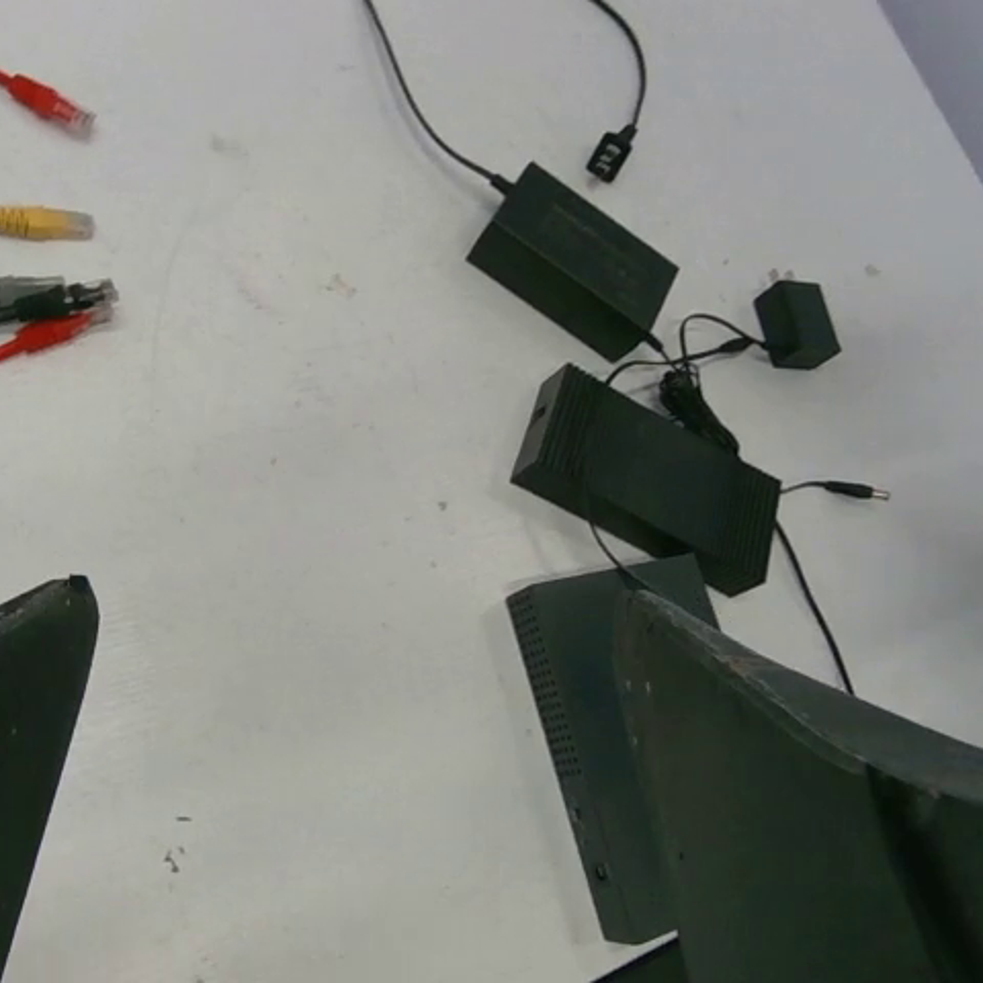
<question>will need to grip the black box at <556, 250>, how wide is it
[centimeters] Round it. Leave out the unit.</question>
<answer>6</answer>
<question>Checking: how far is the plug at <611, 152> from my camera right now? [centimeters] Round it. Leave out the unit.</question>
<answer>54</answer>
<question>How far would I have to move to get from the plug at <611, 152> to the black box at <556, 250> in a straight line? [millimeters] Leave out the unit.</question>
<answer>119</answer>
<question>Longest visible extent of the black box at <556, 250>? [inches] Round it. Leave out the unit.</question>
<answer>4</answer>
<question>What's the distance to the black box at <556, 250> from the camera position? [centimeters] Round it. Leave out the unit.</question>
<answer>47</answer>
